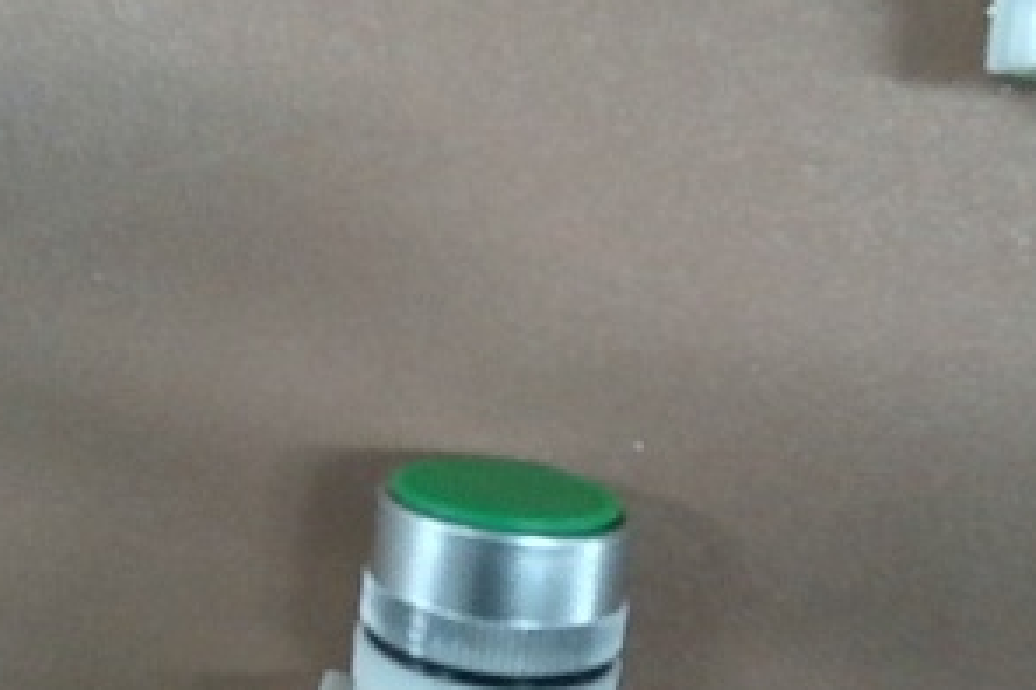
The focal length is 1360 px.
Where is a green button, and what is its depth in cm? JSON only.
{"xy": [509, 495], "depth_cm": 13.8}
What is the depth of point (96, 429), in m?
0.15
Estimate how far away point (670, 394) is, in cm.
15.1
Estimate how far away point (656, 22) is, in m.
0.14
